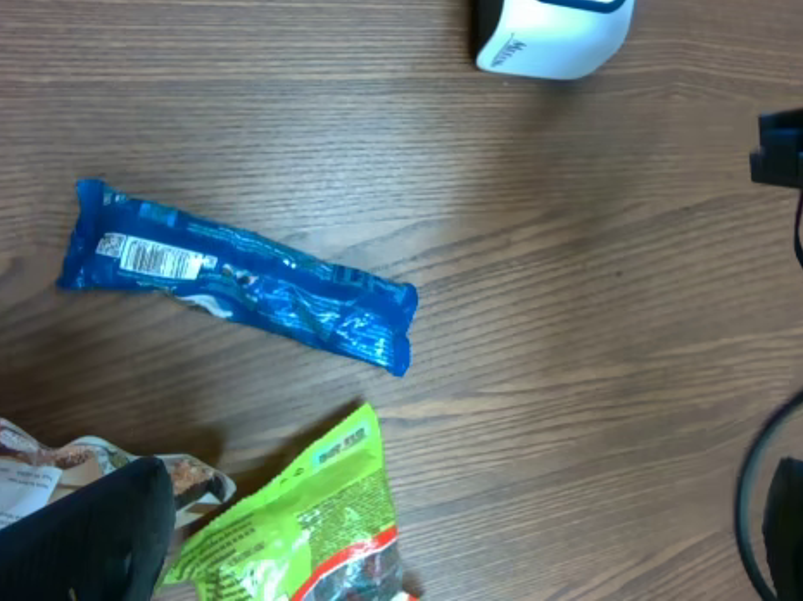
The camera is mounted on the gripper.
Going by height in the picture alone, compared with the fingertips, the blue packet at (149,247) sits higher.
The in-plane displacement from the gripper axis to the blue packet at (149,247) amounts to 15.9 centimeters left and 3.4 centimeters down.
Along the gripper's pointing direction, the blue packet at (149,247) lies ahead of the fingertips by 19.5 centimeters.
